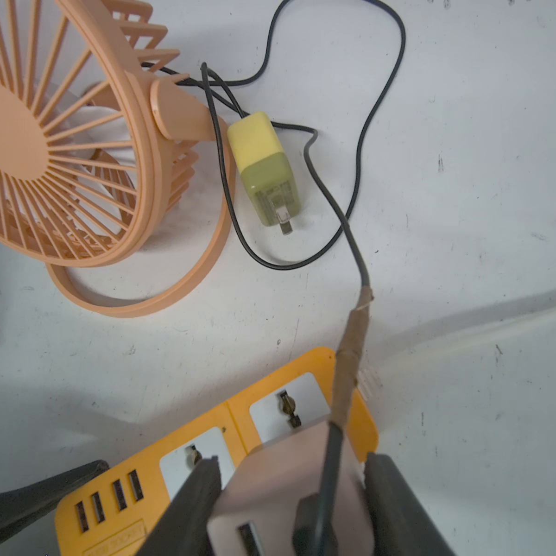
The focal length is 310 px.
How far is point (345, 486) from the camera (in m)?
0.083
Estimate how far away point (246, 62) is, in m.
0.237
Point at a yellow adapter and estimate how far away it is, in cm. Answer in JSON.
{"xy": [261, 159], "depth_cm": 16.2}
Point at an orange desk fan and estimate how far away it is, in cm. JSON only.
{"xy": [16, 99], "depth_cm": 12.6}
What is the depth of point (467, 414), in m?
0.156
